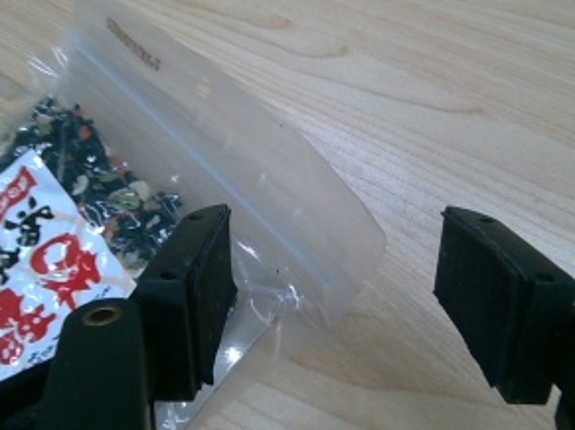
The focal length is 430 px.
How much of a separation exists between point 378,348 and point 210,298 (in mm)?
84

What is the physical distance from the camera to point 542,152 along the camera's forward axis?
164 mm

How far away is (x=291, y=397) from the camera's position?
0.484 feet

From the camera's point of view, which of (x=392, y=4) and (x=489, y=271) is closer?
(x=489, y=271)

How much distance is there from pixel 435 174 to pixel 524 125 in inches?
1.63

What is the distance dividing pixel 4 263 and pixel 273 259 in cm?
10.1

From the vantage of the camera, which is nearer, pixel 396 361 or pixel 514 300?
pixel 514 300

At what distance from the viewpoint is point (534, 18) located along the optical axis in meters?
0.18

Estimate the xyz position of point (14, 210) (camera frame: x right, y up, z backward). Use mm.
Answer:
(-108, 2, -171)

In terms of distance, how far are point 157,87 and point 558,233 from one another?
18.1 centimetres

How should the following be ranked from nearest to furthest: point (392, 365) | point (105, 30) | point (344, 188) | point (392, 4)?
point (392, 365), point (344, 188), point (392, 4), point (105, 30)

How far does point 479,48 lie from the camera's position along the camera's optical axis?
0.605 feet

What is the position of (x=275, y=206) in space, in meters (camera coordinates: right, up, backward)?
(-0.005, 0.003, -0.174)

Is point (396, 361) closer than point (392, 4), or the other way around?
point (396, 361)

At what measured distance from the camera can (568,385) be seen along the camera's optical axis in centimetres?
7.0

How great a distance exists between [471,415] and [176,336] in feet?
0.36

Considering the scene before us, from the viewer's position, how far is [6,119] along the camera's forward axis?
21.4cm

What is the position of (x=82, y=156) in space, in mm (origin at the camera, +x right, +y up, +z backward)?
(-86, 24, -182)

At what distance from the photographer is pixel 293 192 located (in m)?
0.17

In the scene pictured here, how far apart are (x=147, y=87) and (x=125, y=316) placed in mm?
162

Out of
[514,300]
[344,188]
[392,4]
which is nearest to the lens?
[514,300]

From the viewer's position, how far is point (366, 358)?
0.15 m

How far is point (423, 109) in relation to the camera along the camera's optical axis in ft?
0.59
